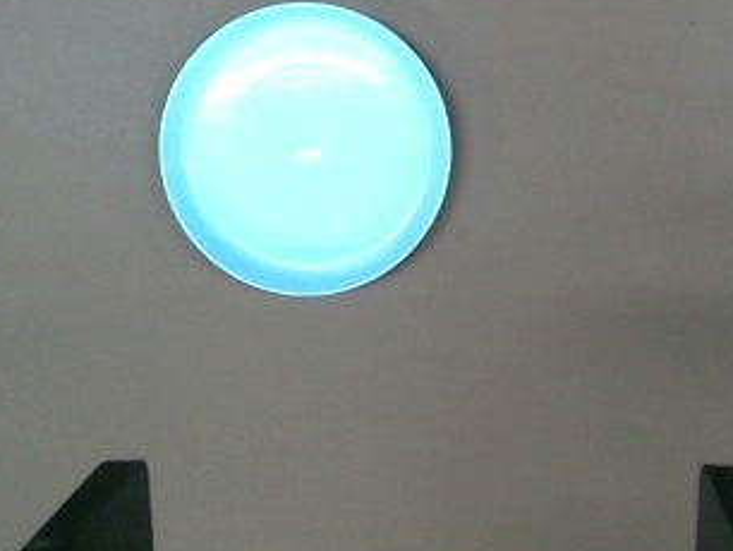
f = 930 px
(1) The blue plate at pixel (305,147) is how far from the camera (m)? Just the number.
Solution: 0.602
(2) How far is point (365,276) from me, looking through this camera (m)? Just the number.
Solution: 0.601
(3) Report the depth value at point (451,216). Report lengths in m. Just the number.
Solution: 0.603
(4) Find the distance between point (286,200) and the camera. Report lengths in m. Just the number.
Solution: 0.609
(5) depth from camera for point (5,269)
Report lengths in m. Just the number.
Solution: 0.651
(6) Tell me the distance between the camera and point (188,334). Report lengths in m. Just the number.
Solution: 0.641
(7) How far into the scene is point (635,27), counting from the camera (m)? Just the number.
Solution: 0.566
